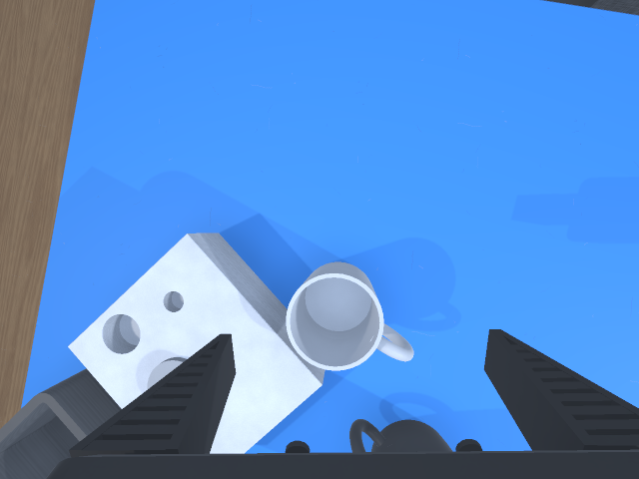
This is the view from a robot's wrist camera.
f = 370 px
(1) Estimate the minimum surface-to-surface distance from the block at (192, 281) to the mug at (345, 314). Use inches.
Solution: 0.4
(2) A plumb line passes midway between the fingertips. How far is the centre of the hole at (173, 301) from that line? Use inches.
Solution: 5.7
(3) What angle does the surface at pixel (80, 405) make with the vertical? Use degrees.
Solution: 0
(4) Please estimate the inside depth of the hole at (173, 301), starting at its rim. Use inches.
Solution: 0.5
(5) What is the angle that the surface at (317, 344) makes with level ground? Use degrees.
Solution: 90
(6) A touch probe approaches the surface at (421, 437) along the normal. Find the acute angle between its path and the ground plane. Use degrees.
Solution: 5
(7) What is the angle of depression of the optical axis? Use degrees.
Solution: 85
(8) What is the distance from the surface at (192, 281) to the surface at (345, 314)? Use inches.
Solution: 5.8
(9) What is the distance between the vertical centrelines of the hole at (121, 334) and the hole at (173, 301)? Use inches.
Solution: 2.0
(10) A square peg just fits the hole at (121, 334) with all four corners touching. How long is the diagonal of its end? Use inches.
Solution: 1.3
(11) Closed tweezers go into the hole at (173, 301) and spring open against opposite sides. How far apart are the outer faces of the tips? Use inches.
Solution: 0.7
